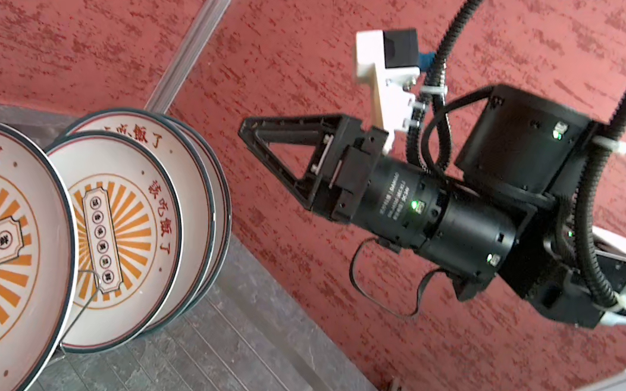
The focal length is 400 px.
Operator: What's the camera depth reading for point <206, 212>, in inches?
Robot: 13.2
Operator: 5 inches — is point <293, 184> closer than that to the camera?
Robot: No.
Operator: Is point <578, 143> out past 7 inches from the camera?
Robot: Yes.
